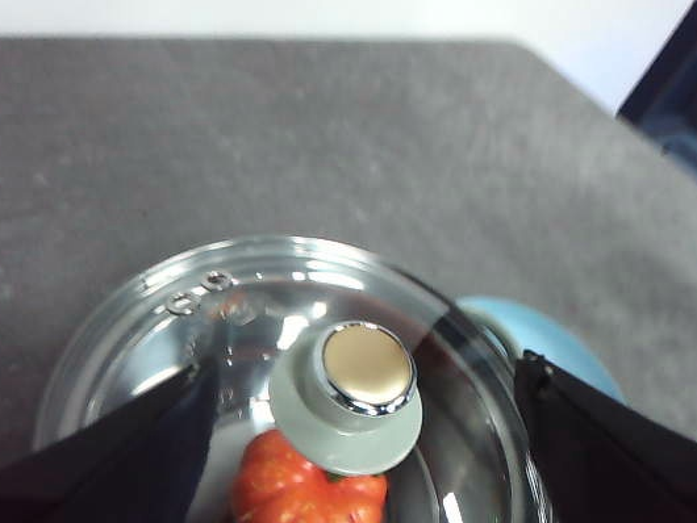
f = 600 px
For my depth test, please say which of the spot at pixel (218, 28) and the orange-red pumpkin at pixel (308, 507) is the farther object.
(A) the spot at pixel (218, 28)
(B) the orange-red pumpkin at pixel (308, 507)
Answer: A
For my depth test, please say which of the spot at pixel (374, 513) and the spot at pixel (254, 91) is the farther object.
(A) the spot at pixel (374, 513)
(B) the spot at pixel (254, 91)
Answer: B
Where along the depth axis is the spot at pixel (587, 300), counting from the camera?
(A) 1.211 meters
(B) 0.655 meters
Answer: B
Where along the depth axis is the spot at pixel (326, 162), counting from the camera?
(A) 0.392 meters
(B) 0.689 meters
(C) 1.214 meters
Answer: B
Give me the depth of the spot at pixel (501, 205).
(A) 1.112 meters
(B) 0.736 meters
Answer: B
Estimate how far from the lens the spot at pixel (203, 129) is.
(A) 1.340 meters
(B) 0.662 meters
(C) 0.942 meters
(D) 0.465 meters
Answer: B
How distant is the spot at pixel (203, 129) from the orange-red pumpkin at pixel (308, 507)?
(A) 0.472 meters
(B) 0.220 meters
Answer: A
